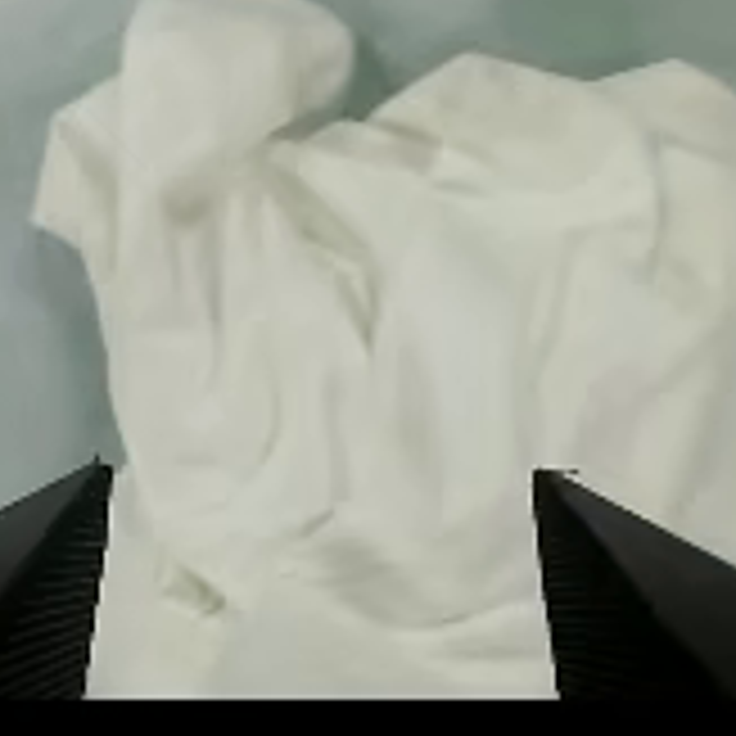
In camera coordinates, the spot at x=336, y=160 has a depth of 12.1 inches.
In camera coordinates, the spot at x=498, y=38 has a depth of 12.9 inches.
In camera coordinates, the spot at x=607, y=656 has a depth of 3.9 inches.
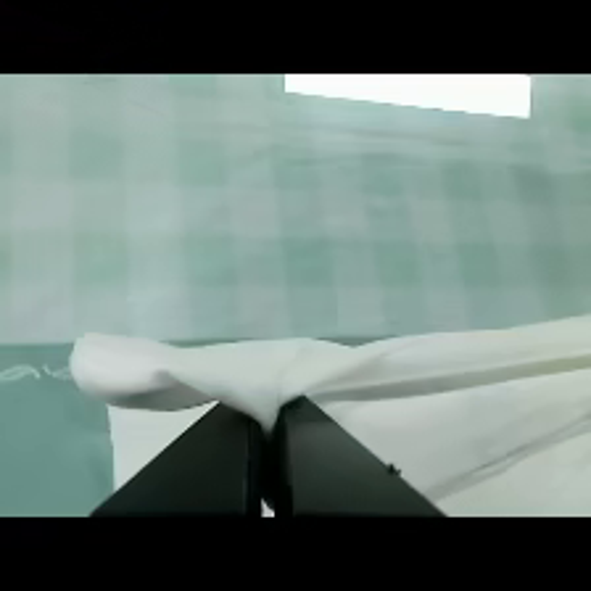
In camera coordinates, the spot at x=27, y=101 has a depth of 18.1 inches.
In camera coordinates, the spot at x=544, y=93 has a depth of 23.3 inches.
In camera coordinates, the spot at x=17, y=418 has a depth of 15.5 inches.
